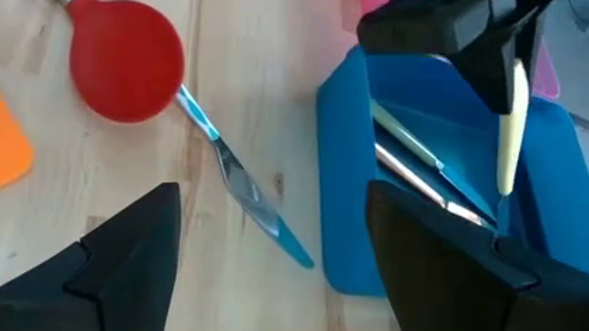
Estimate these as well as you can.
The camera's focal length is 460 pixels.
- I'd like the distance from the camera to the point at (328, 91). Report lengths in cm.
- Somewhere near 36.0 cm.
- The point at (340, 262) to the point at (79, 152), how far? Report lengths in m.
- It's about 0.179 m.
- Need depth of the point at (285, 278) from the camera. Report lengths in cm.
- Roughly 31.1 cm from the viewpoint.
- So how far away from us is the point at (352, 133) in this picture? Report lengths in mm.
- Estimated at 318 mm.
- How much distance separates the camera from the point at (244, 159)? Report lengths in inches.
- Maybe 12.7 in.
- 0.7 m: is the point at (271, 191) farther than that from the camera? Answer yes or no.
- no
